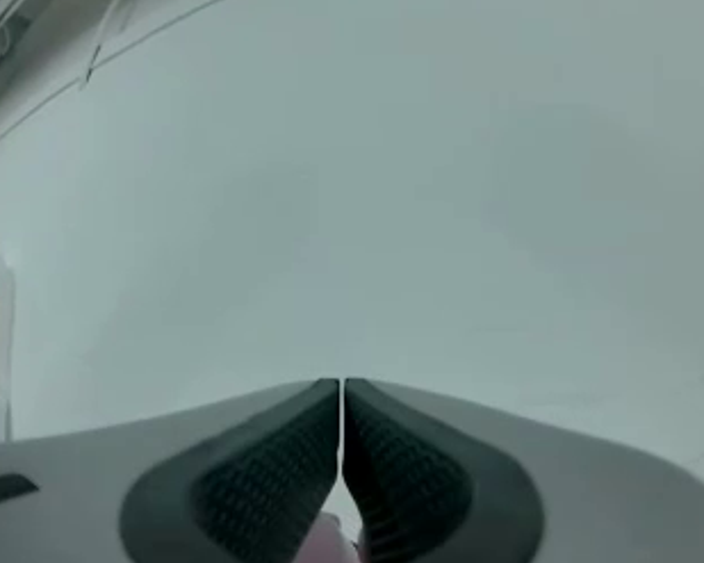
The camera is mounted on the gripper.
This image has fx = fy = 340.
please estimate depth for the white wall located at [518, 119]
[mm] About 485 millimetres.
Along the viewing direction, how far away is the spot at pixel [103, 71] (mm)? About 988 millimetres.
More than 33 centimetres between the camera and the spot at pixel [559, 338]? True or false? True.
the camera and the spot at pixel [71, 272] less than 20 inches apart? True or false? False.
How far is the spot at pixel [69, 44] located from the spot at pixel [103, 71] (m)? About 0.804 metres.
